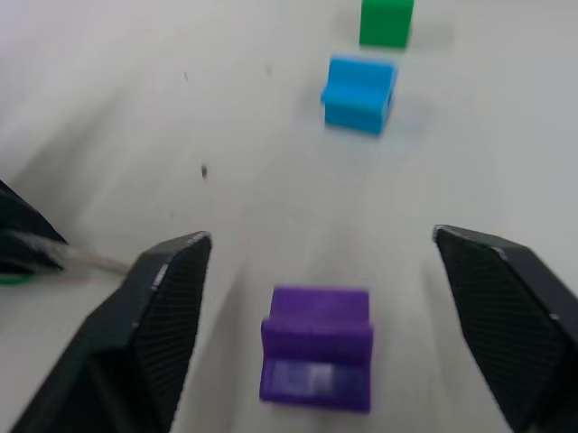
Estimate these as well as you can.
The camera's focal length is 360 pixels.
Question: Tell me if pixel x=52, y=233 is nearer to the camera than 200 millimetres. Yes or no?
Answer: yes

Question: Which of the two, pixel x=286, y=324 or pixel x=98, y=140, is further from the camera?
Answer: pixel x=98, y=140

Question: What's the depth of pixel x=302, y=371 in this frame, in millimetres?
Answer: 94

Question: Give the 3D distance separating pixel x=302, y=371 and pixel x=261, y=234. Report lengths in millimetres.
Answer: 59

Question: Using depth, how far is pixel x=386, y=347 from pixel x=396, y=52, in millimetres?
Answer: 174

Question: What depth does the camera see pixel x=386, y=347 at, in millimetres?
Answer: 107

Question: what is distance of pixel x=261, y=234 to the camera
Report lengths in millimetres.
Answer: 140

